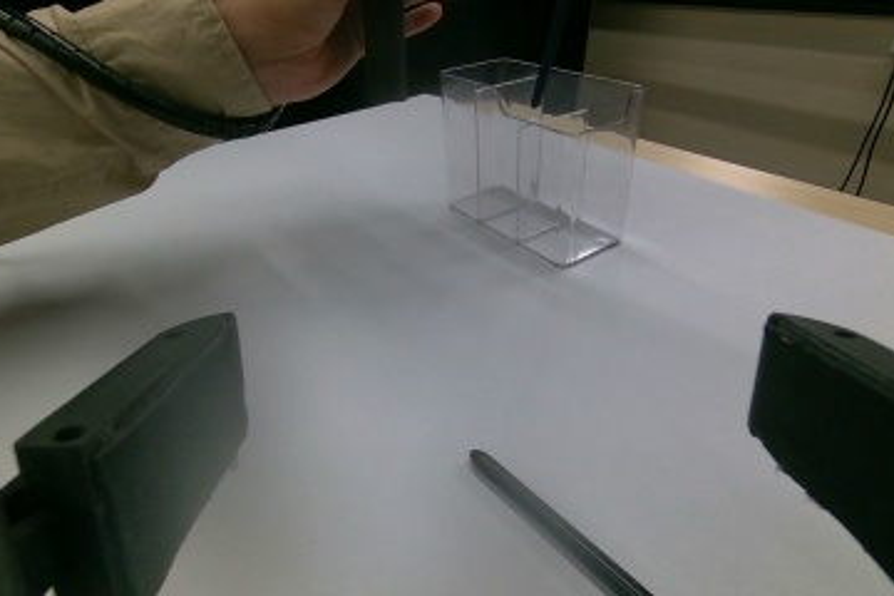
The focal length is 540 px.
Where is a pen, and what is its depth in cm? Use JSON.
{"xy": [555, 532], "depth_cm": 18.8}
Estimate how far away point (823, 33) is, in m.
1.16
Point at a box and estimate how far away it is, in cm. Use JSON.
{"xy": [542, 155], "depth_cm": 31.0}
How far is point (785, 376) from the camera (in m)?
0.08
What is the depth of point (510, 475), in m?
0.21
